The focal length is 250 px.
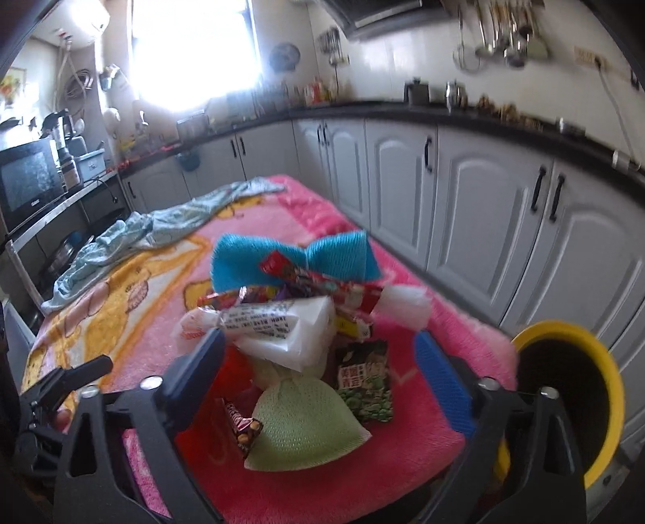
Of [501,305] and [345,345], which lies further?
[501,305]

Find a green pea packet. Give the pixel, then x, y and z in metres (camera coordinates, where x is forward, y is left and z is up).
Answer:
[367, 383], at (0.188, -0.039, -0.099)

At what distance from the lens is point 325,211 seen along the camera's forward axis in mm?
470

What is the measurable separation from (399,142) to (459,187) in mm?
302

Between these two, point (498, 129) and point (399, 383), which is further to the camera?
point (498, 129)

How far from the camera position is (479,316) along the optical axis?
0.782m

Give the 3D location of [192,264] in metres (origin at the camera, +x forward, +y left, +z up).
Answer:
(0.400, 0.228, 0.001)

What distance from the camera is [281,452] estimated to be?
130mm

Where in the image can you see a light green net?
[302, 423]

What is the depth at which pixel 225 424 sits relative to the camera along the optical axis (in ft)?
0.585

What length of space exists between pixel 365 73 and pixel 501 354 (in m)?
1.961

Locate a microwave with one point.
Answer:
(28, 181)

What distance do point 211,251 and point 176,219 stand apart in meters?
0.229

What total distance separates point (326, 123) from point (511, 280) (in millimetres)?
1176

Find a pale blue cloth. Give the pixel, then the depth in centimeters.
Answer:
(133,234), 49.0 centimeters

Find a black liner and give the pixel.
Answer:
(573, 387)

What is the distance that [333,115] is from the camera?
1.113m

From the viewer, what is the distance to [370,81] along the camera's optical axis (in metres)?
1.425

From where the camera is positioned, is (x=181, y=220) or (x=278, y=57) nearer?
(x=181, y=220)

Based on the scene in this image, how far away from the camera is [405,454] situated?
0.462 ft

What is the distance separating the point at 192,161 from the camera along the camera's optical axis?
4.420 feet

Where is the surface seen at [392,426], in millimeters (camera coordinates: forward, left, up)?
(163, -58, -131)
